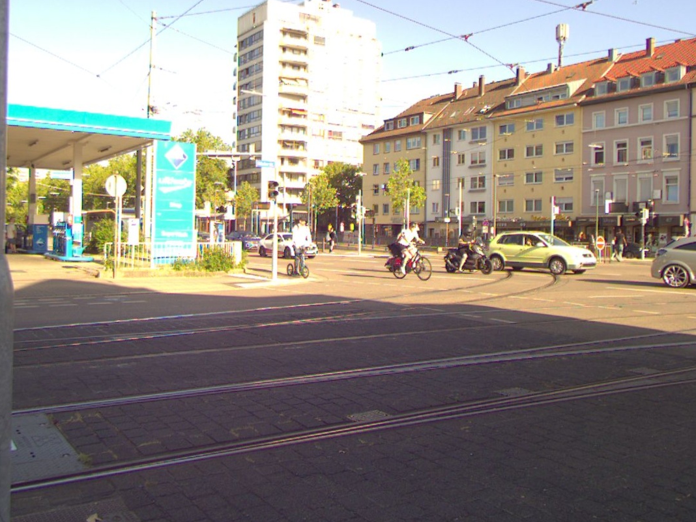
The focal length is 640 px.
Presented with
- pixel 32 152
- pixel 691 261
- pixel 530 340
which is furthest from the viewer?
pixel 32 152

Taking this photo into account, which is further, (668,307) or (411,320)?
(668,307)

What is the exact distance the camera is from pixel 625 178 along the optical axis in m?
63.1

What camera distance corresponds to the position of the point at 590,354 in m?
7.59

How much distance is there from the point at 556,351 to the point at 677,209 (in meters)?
57.6

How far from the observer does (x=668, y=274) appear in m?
18.7

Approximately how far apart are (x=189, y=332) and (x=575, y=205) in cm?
6430

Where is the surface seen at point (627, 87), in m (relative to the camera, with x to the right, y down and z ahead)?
(25.21, -15.32, 61.93)

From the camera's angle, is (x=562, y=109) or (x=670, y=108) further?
(x=562, y=109)

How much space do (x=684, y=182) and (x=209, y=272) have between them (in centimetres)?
5241

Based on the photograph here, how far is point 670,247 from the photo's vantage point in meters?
18.6

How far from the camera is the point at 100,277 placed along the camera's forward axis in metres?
16.0

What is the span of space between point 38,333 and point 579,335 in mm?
7013

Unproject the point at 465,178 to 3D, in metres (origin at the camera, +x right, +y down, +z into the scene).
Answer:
(13.56, -9.46, 77.85)

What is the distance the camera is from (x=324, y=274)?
65.6ft

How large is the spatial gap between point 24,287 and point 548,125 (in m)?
63.5

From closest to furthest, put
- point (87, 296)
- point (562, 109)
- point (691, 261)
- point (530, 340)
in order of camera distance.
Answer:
point (530, 340) → point (87, 296) → point (691, 261) → point (562, 109)

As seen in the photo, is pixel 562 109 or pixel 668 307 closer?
pixel 668 307

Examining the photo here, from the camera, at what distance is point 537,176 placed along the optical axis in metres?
70.5

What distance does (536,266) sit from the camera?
24.9 m

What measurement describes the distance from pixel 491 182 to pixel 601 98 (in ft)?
47.9

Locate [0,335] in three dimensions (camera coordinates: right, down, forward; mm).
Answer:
(-4231, 885, 7401)

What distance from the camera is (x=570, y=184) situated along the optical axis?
67.5 m
